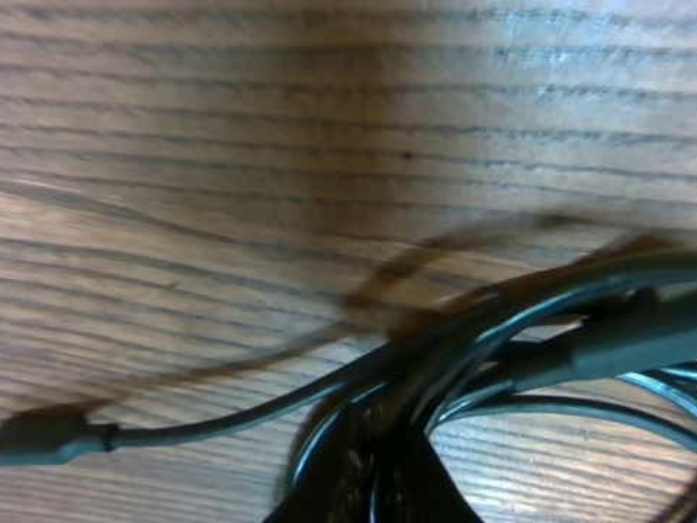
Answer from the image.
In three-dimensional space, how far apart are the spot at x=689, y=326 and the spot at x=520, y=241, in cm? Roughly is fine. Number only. 4
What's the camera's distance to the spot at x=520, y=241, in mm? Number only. 98
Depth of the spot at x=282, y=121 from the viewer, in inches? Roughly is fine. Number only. 4
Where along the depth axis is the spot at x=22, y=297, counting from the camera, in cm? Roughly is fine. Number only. 12
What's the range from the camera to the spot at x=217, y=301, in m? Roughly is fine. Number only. 0.11
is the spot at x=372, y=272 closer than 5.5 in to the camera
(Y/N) Y
